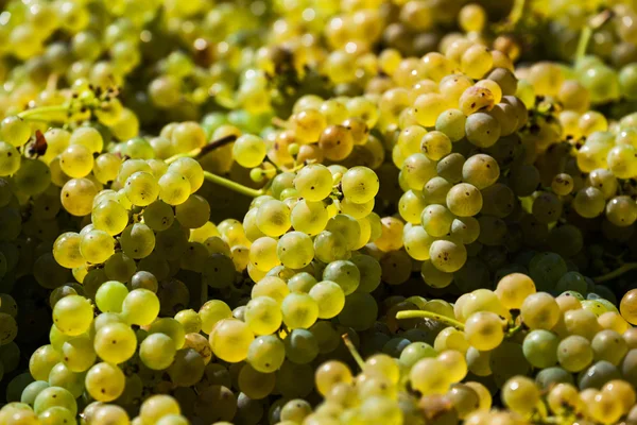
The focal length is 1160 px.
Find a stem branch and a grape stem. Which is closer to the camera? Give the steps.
Stem branch: at (430, 317), depth ≈ 37.9 cm
Grape stem: at (203, 149), depth ≈ 45.2 cm
Compare the depths: 37.9 < 45.2
Closer to the camera: stem branch
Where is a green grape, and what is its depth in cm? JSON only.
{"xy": [230, 340], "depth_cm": 36.6}
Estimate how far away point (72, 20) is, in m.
0.54
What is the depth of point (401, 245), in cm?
42.8
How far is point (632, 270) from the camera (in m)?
0.45
